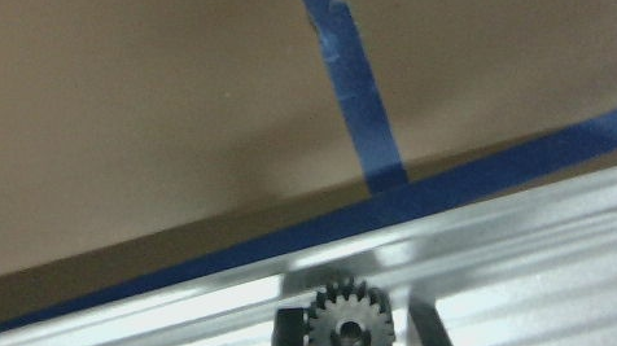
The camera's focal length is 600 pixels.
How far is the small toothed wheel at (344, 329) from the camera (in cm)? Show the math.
Physical size ≈ 2.1 cm
Edges: (309, 329), (393, 329)
Size in the image = 393 - 309 = 84 px
Depth = focal length · physical size / size in the image = 600 · 2.1 / 84 = 15.0 cm
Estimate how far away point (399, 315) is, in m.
0.156
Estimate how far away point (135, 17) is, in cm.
14.3
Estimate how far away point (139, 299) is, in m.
0.149
